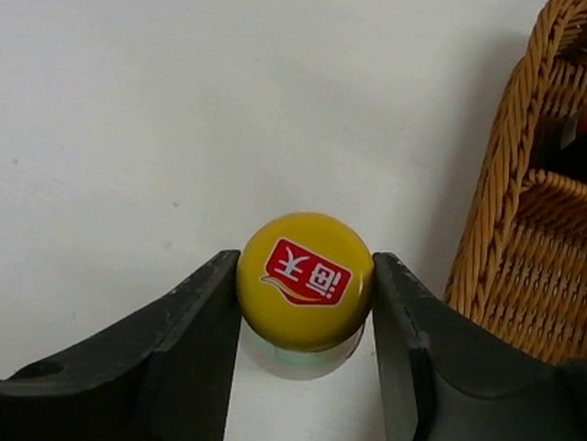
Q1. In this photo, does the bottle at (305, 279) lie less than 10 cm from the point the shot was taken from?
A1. No

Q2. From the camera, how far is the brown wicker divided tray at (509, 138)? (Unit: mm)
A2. 277 mm

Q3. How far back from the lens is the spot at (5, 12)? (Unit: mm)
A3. 361 mm

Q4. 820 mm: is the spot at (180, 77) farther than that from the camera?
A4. No

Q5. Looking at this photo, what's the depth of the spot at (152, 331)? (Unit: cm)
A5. 9.3 cm

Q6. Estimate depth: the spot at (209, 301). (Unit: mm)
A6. 110 mm

